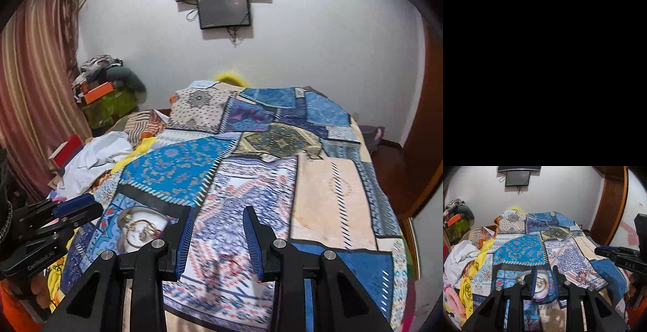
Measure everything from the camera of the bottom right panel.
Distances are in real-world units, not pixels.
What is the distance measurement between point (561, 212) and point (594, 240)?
1.247 meters

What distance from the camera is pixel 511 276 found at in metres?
0.228

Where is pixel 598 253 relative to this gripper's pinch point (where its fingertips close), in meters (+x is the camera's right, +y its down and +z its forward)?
(0.121, -0.023, 0.019)

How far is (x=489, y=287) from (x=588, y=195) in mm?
2271

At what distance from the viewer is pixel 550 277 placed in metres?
0.254

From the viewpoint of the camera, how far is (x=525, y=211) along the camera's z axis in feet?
4.387

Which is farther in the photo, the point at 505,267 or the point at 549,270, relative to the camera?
the point at 549,270

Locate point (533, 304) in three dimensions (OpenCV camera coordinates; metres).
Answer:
(-0.031, 0.153, 0.171)

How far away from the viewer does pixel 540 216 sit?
2.726ft

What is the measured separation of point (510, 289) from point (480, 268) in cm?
36.4

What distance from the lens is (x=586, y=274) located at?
230 millimetres

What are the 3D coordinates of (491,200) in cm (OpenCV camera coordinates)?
(-95.0, -84.7, 96.2)

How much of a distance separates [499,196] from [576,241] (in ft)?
4.662

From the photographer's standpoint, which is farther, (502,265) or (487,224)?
(487,224)

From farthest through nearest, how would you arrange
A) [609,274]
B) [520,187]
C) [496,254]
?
1. [520,187]
2. [496,254]
3. [609,274]

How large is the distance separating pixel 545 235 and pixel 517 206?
1.127 m

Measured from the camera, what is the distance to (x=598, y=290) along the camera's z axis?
16.0 centimetres

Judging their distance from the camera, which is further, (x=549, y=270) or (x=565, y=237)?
(x=565, y=237)

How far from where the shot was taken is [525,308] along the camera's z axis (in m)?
0.158

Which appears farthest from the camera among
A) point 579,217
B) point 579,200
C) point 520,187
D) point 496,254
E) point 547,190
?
point 579,217

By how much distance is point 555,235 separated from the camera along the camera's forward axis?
0.513 meters

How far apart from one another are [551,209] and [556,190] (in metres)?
0.413

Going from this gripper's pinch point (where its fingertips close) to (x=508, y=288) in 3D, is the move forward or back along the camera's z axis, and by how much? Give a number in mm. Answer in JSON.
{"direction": "back", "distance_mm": 63}

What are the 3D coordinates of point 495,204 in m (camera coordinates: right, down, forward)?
(-0.888, -0.791, 1.040)

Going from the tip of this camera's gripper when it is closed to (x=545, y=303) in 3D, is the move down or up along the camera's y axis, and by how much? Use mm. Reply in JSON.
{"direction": "down", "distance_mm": 117}

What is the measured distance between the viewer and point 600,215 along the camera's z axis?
5.251 ft

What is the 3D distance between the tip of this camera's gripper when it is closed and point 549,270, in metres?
0.156
